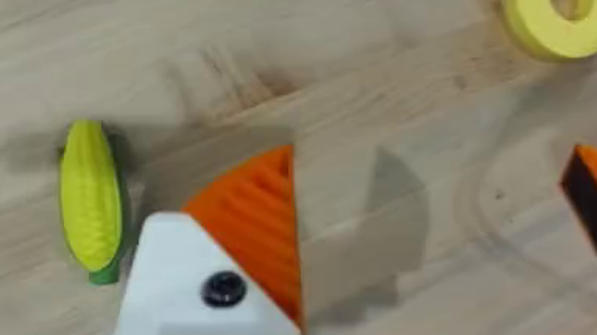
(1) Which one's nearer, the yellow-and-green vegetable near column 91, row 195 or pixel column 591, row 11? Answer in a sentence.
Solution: Of the yellow-and-green vegetable near column 91, row 195 and pixel column 591, row 11, the shallower in depth is the yellow-and-green vegetable near column 91, row 195.
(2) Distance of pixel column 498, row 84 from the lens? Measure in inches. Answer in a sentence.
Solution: The depth of pixel column 498, row 84 is 16.8 in.
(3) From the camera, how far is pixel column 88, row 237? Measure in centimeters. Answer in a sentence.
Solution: The range from the camera to pixel column 88, row 237 is 30.9 cm.
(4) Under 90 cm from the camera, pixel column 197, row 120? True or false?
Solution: true
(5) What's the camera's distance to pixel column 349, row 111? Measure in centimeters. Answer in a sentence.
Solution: The depth of pixel column 349, row 111 is 39.4 cm.
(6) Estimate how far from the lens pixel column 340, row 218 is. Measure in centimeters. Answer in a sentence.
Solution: Pixel column 340, row 218 has a depth from the camera of 38.0 cm.
